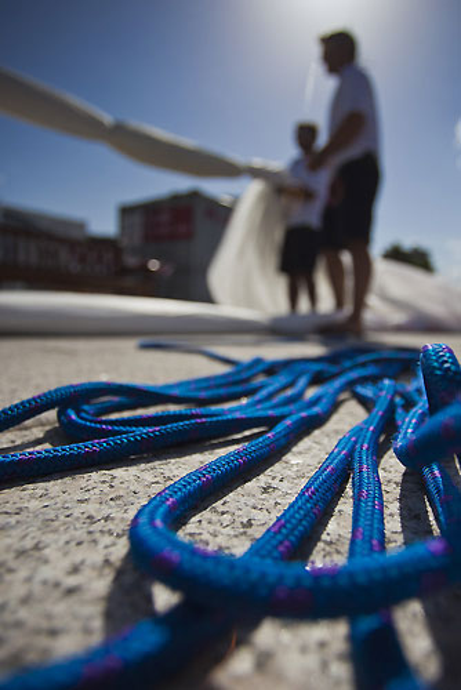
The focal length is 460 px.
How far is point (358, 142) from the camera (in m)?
2.646
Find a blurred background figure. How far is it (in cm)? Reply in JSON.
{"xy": [349, 173], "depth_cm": 268.9}
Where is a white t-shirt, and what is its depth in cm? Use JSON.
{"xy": [355, 102], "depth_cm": 259.0}
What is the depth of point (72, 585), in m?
0.736
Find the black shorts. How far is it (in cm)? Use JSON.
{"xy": [352, 204], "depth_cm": 266.1}
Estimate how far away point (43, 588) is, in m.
0.731
